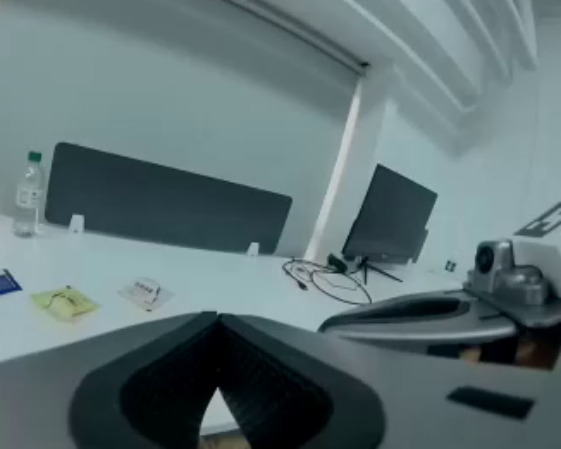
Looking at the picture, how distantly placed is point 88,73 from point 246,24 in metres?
0.69

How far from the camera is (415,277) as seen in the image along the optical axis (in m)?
1.43

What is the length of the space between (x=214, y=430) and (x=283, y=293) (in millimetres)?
475

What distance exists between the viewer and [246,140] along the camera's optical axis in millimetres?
1098

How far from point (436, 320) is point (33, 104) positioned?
113.6 centimetres

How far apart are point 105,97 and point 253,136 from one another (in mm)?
640

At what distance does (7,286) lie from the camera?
11.72 inches

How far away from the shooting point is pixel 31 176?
41.9cm

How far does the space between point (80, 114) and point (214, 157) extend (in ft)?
1.85

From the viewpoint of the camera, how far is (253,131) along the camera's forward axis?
1102 mm

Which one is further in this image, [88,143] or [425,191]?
[425,191]

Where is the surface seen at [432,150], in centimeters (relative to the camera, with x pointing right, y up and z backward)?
(100.5, 44.8, -160.7)

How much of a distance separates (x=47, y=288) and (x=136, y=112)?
71.8 cm

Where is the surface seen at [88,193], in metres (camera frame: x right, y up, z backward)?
(-0.516, 0.074, -0.577)

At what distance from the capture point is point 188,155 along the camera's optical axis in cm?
97.6

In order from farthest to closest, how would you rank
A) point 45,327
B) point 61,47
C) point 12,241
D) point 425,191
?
point 425,191
point 61,47
point 12,241
point 45,327

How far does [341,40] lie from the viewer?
3.712ft

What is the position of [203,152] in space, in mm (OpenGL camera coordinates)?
(-310, 298, -1008)

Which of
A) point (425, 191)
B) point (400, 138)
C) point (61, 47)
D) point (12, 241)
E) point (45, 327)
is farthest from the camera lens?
point (400, 138)

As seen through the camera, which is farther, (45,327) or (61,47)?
(61,47)

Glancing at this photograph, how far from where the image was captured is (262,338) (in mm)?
85

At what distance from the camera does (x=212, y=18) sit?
835mm

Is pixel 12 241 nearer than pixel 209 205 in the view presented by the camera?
Yes
